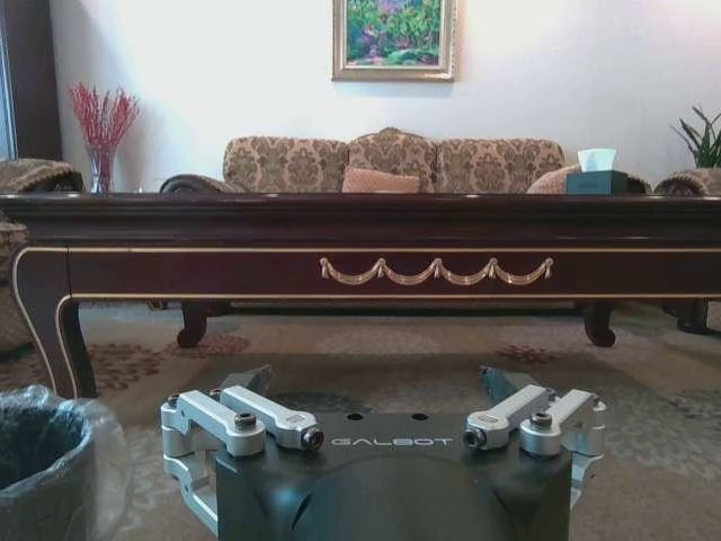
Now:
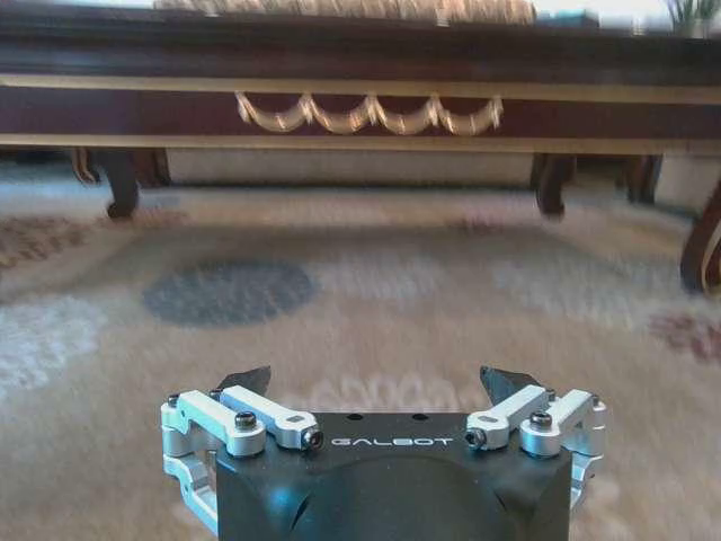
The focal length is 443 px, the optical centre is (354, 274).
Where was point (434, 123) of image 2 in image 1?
[490, 274]
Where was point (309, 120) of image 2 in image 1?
[379, 274]
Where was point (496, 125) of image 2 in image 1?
[547, 275]
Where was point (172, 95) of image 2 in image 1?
[265, 256]
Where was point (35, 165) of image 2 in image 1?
hidden
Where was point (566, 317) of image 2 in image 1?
[637, 461]
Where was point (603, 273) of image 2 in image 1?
[667, 409]
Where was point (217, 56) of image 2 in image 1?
[305, 226]
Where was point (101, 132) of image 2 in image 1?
[203, 286]
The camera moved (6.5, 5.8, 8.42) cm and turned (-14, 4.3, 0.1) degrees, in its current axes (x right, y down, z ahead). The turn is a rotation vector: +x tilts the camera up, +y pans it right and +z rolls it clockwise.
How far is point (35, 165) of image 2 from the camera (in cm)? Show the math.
Same point in image 1: hidden, so can't triangulate
Depth by eye ≈ 258.2 cm
